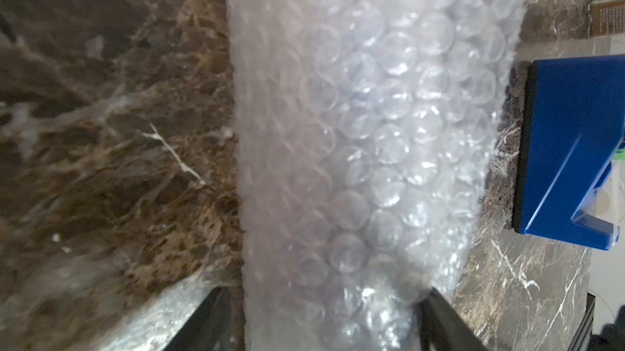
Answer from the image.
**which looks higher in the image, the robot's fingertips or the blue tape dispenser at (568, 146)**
the blue tape dispenser at (568, 146)

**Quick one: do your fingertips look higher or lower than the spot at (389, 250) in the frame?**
lower

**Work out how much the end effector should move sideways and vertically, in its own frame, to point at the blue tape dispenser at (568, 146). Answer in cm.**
right: 20.7 centimetres, down: 3.1 centimetres

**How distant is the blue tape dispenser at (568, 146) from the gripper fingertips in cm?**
26.0 centimetres

